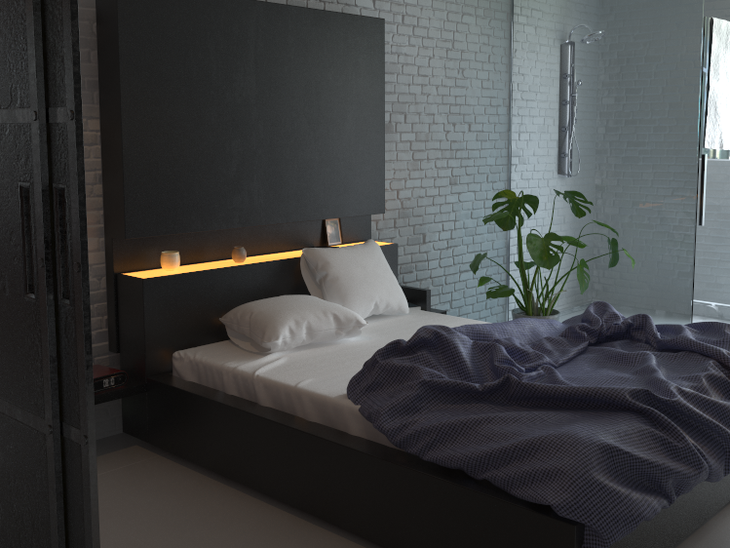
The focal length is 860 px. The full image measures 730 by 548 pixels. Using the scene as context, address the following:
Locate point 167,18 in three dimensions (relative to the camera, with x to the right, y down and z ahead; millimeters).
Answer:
(-884, -1144, 3830)

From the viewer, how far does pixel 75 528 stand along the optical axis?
2.11m

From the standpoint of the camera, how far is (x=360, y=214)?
4.85 m

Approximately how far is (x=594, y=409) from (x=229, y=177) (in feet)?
7.14

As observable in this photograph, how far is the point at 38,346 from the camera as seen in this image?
209 centimetres

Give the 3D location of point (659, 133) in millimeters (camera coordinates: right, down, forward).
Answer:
(1861, -890, 5350)

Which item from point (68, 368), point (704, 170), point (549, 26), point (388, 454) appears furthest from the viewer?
point (549, 26)

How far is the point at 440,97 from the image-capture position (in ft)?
18.2

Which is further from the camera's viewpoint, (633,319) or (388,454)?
(633,319)

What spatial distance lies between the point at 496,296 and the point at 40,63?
12.4ft

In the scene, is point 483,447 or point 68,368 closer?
point 68,368

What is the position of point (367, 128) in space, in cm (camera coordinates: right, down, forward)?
(2, -82, 482)

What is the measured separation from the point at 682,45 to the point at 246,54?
2745 mm

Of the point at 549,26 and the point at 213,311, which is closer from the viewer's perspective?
the point at 213,311

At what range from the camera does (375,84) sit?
483 cm

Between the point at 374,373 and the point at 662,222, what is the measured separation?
304 centimetres

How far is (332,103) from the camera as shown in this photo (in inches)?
181

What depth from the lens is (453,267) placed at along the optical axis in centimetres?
583

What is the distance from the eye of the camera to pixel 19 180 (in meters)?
2.07

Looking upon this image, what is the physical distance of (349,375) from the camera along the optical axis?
3460mm

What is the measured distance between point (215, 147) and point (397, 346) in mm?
1521

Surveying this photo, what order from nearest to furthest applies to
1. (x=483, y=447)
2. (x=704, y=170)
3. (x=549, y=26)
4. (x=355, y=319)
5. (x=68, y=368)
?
(x=68, y=368), (x=483, y=447), (x=355, y=319), (x=704, y=170), (x=549, y=26)

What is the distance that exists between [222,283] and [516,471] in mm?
1979
